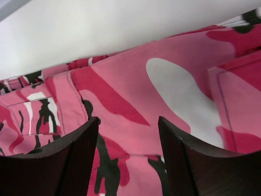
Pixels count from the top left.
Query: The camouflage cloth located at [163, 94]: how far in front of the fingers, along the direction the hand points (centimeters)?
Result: Looks like 3.4 cm.
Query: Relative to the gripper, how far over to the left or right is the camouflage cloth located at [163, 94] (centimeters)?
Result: Approximately 3.8 cm right.
